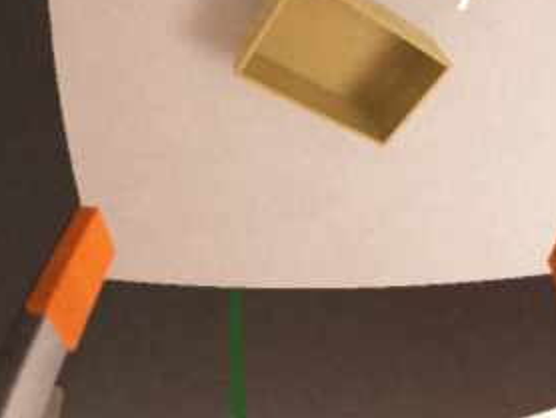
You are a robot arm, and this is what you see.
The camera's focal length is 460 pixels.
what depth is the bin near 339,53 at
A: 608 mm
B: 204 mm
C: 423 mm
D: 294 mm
C
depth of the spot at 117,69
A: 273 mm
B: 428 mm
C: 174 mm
B
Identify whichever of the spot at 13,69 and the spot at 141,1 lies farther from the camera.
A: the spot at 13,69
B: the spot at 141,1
A
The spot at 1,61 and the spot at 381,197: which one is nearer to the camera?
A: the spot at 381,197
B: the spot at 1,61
A
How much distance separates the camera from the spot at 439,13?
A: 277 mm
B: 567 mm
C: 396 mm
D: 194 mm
C
